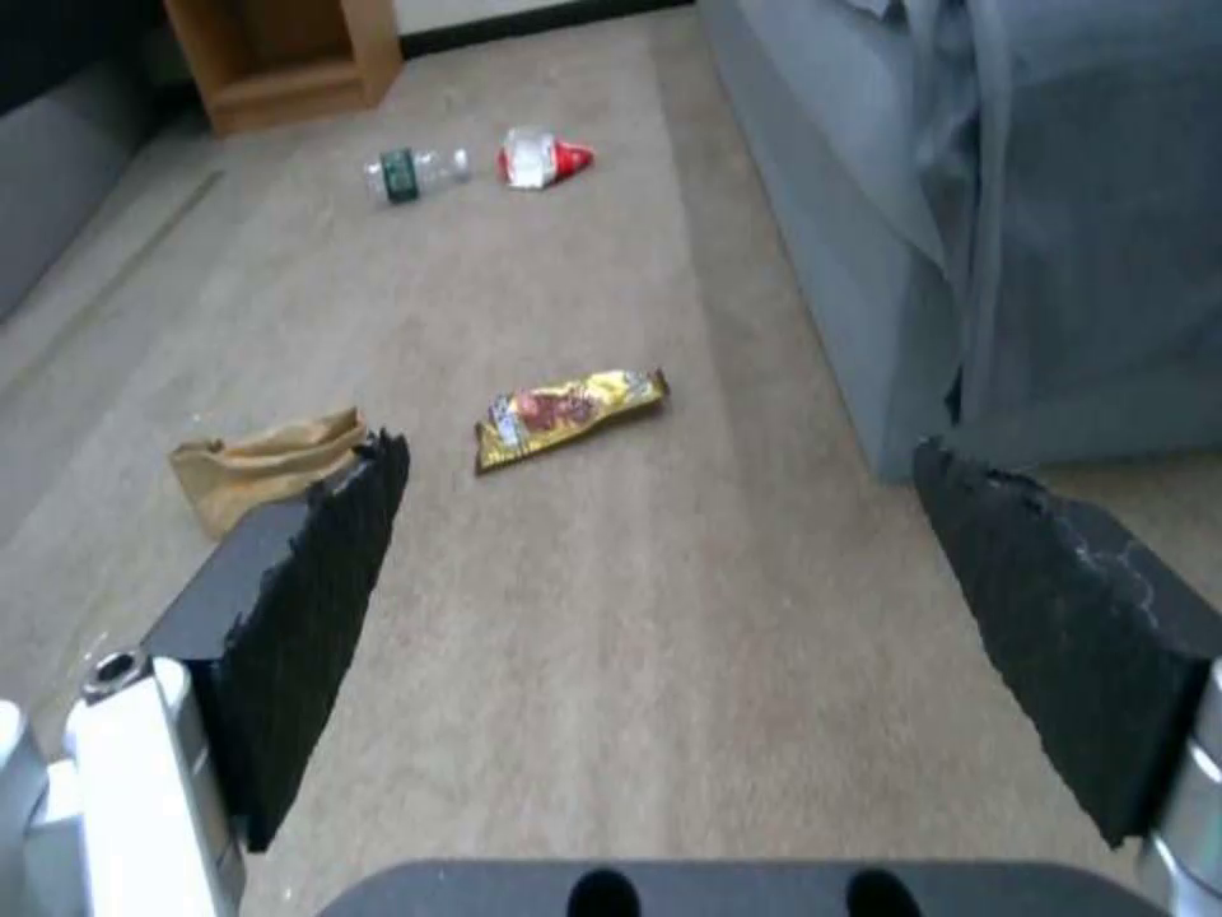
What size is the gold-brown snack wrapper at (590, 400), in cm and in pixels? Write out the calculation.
True size ≈ 19.9 cm
Endpoints: (477, 438), (663, 376)
Size in the image = √((663 − 477)² + (438 − 376)²) = 196 px
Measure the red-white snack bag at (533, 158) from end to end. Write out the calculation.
True size ≈ 16.2 cm
Endpoints: (497, 155), (590, 163)
Size in the image = √((590 − 497)² + (163 − 155)²) = 93 px
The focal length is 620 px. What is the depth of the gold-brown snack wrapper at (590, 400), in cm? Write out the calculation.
Distance = focal length × true size / size in the image = 620 × 19.9 / 196 = 62.9 cm
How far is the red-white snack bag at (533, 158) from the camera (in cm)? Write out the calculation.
Distance = focal length × true size / size in the image = 620 × 16.2 / 93 = 108.0 cm
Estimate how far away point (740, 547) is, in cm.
52.4
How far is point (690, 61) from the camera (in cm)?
135.5
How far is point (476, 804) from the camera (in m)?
0.421
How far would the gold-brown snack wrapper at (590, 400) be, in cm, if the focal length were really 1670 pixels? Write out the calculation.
Distance = focal length × true size / size in the image = 1670 × 19.9 / 196 = 169.6 cm
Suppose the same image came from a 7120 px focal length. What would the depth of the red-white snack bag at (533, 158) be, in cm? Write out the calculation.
Distance = focal length × true size / size in the image = 7120 × 16.2 / 93 = 1240.3 cm
